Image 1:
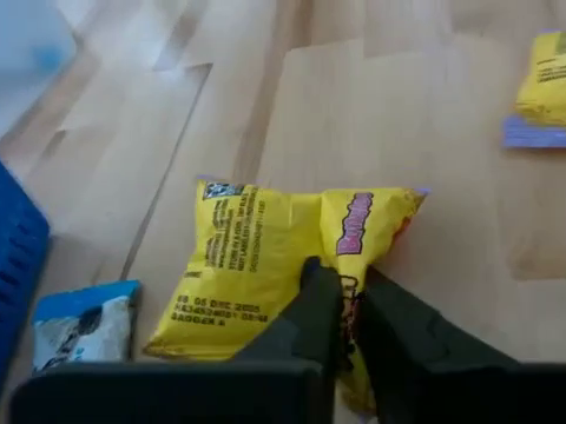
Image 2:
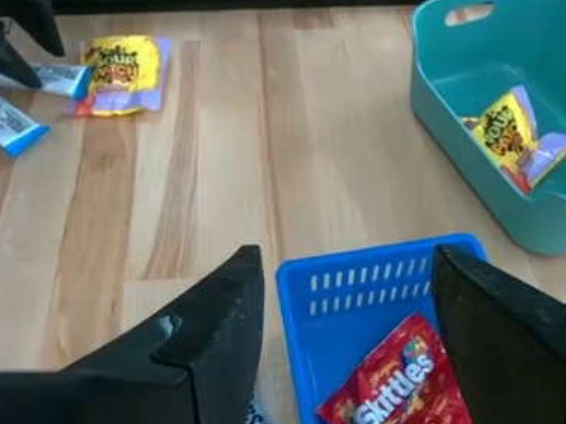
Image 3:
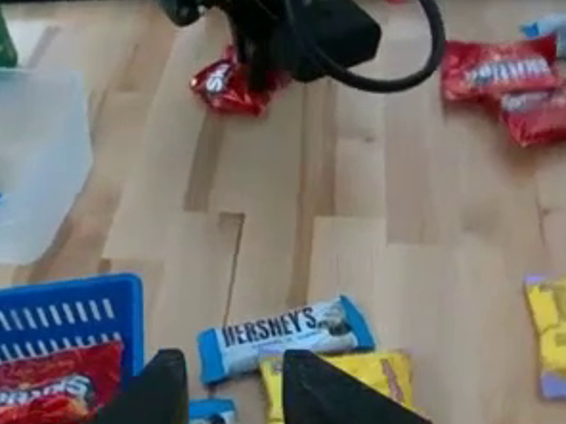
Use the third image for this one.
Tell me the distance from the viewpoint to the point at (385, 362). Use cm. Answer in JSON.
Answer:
{"answer_cm": 31.1}
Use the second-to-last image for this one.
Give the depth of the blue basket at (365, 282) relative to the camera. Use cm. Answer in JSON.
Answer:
{"answer_cm": 27.9}
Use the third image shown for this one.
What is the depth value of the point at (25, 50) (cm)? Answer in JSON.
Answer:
{"answer_cm": 55.2}
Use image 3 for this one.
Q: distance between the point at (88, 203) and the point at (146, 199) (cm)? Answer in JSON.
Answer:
{"answer_cm": 4.0}
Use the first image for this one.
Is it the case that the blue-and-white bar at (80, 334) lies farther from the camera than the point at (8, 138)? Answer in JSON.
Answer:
{"answer": false}
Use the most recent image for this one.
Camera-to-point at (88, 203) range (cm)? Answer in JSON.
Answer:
{"answer_cm": 41.5}
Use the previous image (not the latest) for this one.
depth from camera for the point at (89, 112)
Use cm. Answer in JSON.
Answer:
{"answer_cm": 38.8}
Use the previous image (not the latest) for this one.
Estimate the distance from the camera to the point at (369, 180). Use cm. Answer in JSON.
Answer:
{"answer_cm": 35.8}
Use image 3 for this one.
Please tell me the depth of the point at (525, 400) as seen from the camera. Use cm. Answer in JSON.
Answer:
{"answer_cm": 31.6}
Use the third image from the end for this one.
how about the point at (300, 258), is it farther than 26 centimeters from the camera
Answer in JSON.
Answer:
{"answer": false}
